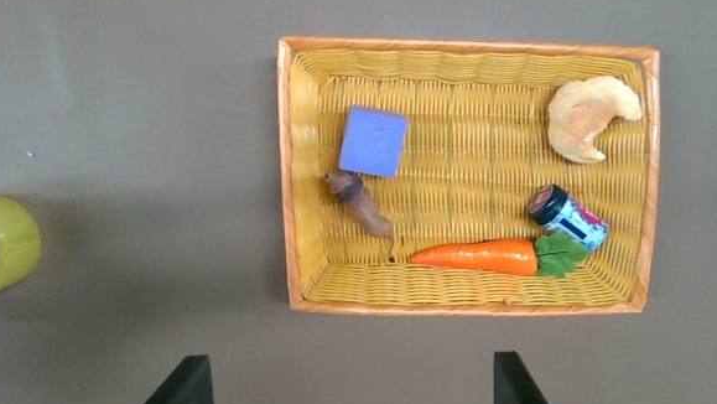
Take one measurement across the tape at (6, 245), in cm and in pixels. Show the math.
Real size ≈ 9.2 cm
Edge pixels: (14, 201), (14, 283)
Size in pixels = 283 - 201 = 82 px
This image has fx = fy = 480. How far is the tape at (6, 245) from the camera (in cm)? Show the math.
Distance = focal length × real size / size in pixels = 480 × 9.2 / 82 = 53.9 cm
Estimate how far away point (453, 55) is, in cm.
48.4
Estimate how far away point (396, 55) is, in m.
0.485
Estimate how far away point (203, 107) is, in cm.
54.2
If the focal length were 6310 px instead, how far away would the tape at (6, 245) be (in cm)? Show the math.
Distance = focal length × real size / size in pixels = 6310 × 9.2 / 82 = 708.0 cm
